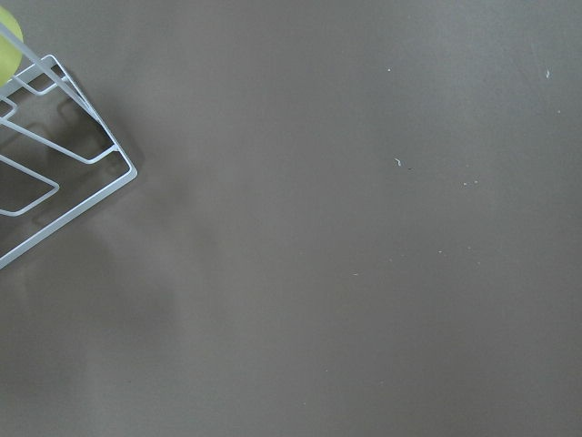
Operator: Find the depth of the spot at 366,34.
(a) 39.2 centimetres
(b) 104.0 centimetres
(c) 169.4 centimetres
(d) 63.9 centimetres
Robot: (a)
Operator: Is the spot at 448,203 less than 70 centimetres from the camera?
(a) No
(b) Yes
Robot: (b)
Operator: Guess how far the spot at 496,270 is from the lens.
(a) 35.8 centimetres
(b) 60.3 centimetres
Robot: (a)
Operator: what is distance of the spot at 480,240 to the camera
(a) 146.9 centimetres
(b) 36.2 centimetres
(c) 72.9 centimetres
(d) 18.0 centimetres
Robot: (b)
